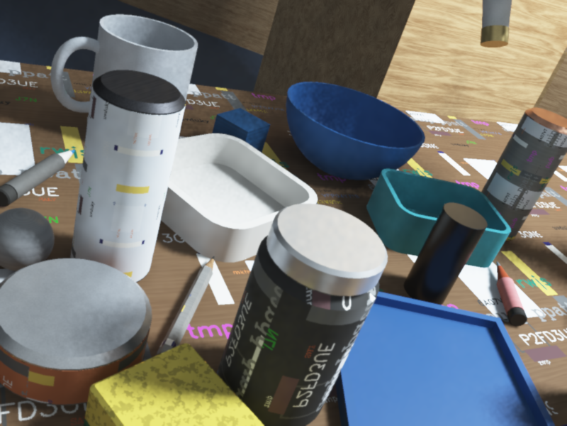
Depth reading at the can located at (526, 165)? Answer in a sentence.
The estimated depth of the can located at (526, 165) from the camera is 56.0 cm.
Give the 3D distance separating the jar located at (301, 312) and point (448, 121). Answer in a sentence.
Going straight from the jar located at (301, 312) to point (448, 121) covers 71.3 cm.
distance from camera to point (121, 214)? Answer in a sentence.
Looking through the camera, point (121, 214) is about 34.6 cm away.
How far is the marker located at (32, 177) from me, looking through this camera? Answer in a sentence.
Measured from the camera, the marker located at (32, 177) is 43.7 cm away.
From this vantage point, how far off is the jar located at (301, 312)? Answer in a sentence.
In this image, the depth of the jar located at (301, 312) is roughly 27.3 cm.
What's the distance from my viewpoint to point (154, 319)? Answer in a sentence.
Relative to the camera, point (154, 319) sits at a depth of 36.8 cm.
